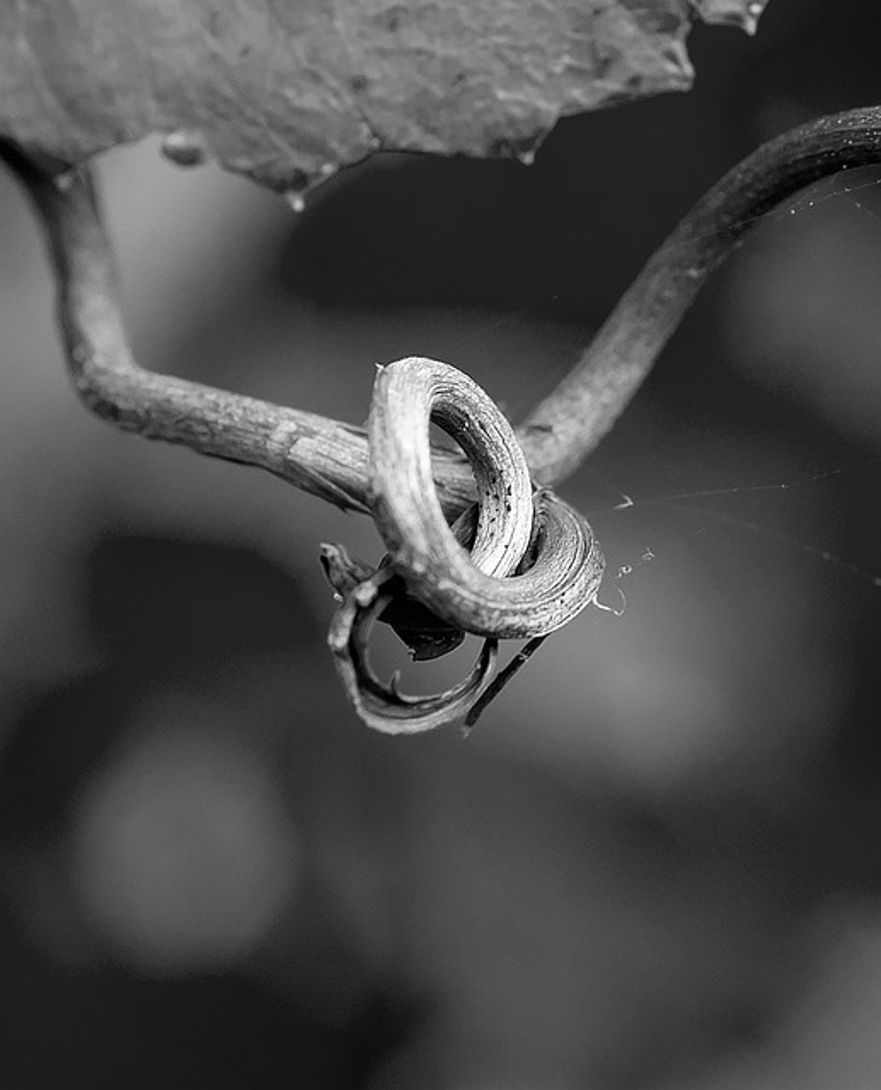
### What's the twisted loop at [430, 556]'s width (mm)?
I'd estimate 15 millimetres.

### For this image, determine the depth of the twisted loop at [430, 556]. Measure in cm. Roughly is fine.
It's about 11 centimetres away.

